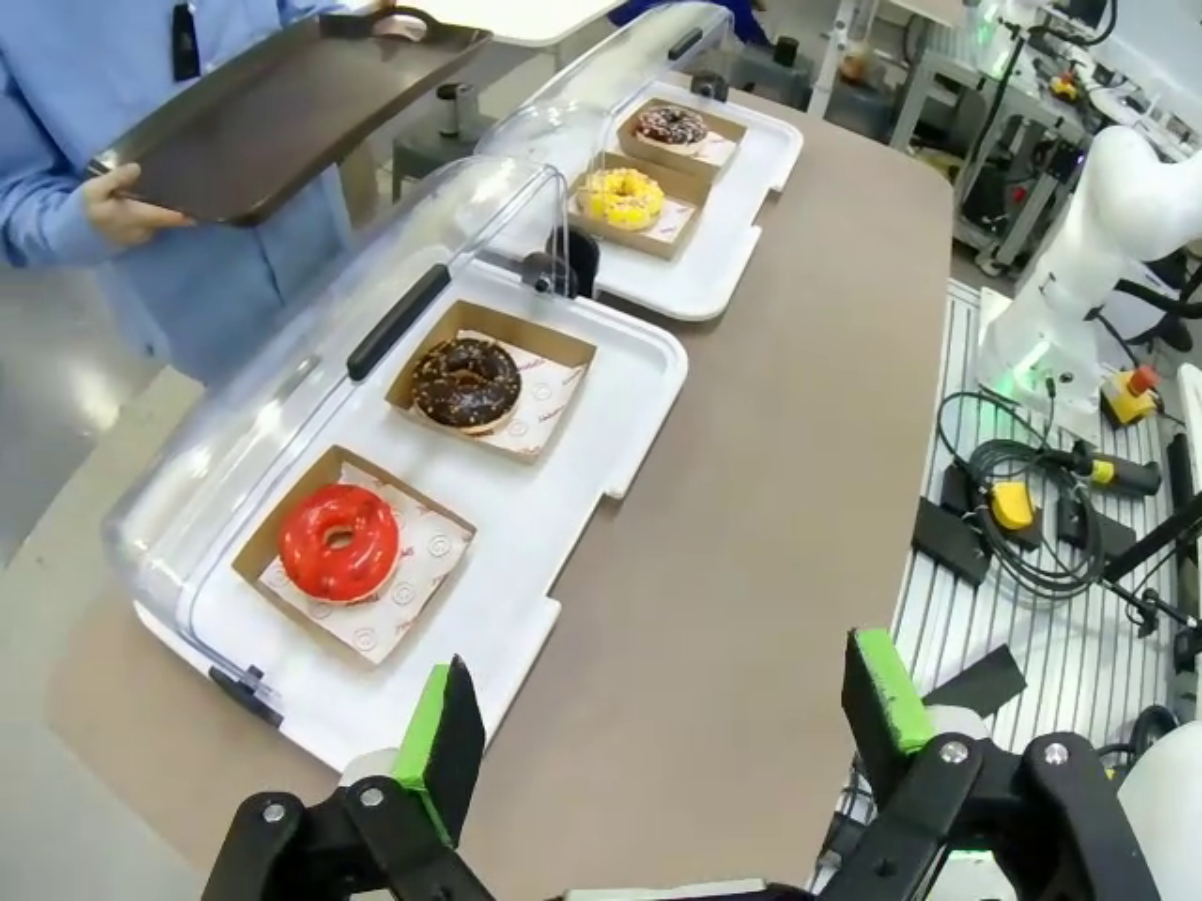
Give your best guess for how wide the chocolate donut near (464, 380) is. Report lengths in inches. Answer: approximately 3.5 inches
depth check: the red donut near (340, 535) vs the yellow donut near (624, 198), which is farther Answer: the yellow donut
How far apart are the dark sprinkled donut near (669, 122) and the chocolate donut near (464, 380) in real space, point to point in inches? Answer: approximately 19.1 inches
